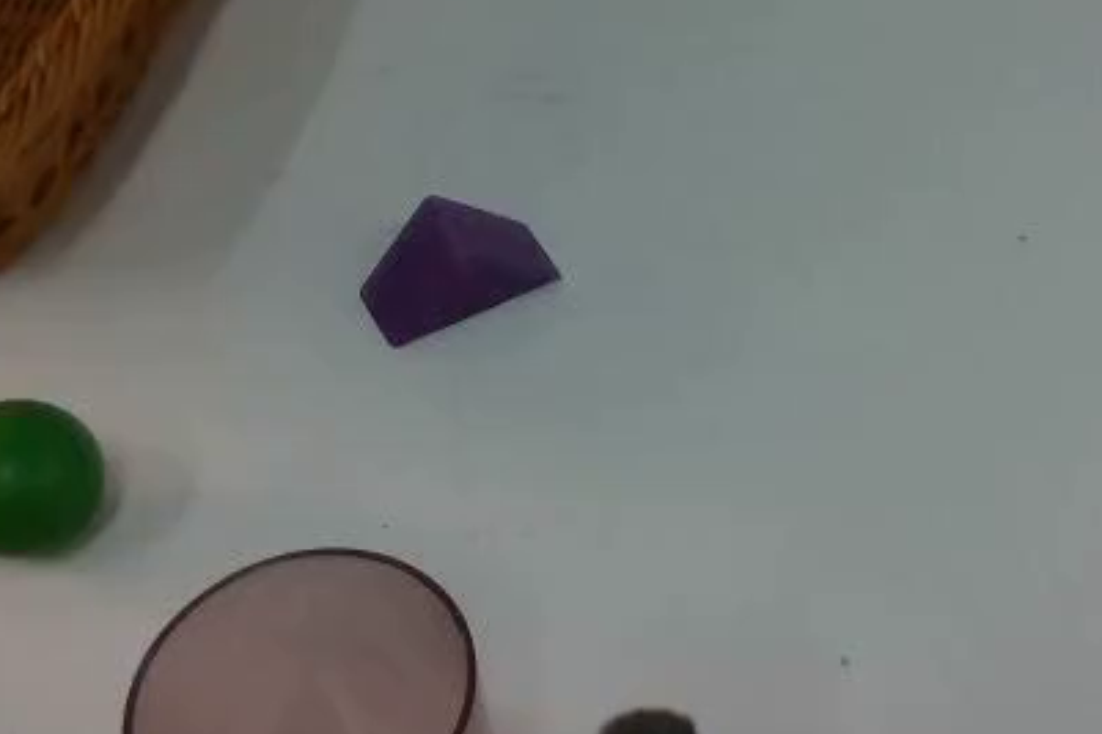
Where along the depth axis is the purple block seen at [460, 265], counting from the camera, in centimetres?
Looks like 51.2 cm.
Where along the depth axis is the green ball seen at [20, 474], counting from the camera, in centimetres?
Looks like 44.7 cm.
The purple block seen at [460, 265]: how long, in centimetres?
5.7 cm end to end.
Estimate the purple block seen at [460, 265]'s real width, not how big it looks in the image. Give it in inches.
Roughly 1.5 in.
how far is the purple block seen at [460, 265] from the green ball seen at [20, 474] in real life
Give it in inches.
My estimate is 5.4 in.
